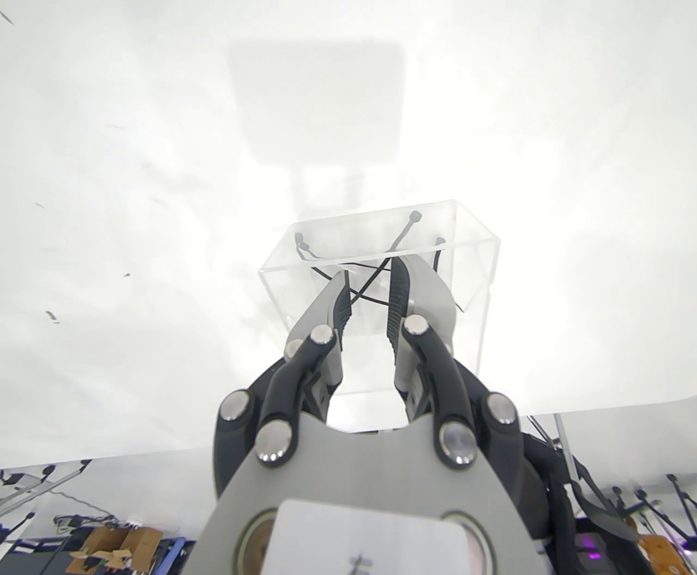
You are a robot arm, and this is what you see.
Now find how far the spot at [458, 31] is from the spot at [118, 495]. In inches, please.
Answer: They're about 157.8 in apart.
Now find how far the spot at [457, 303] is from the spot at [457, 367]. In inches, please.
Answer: They're about 3.5 in apart.
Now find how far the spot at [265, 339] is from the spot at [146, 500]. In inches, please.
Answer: They're about 149.9 in apart.
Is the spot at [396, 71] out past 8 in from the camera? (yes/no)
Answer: No
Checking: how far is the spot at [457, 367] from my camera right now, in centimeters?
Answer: 8.1 cm or so.
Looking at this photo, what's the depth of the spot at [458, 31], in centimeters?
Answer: The spot at [458, 31] sits about 8.9 cm away.
